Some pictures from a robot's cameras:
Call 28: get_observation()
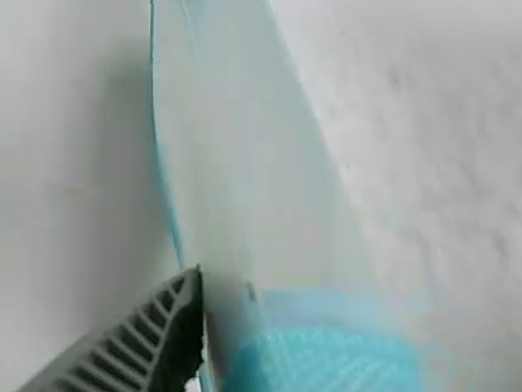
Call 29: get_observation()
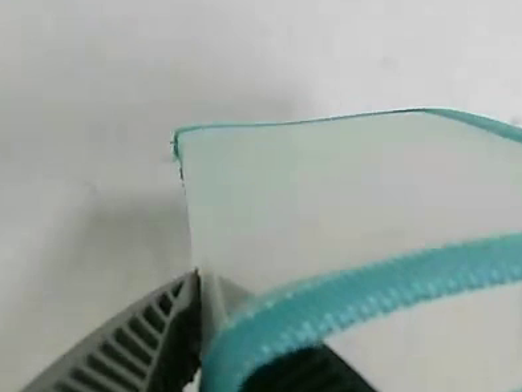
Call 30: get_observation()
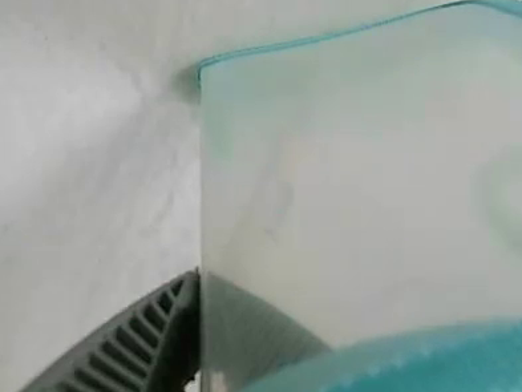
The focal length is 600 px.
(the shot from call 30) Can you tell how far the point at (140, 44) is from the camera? 0.264m
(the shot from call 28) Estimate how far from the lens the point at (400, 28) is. 0.299m
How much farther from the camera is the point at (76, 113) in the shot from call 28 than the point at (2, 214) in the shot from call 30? 0.050m
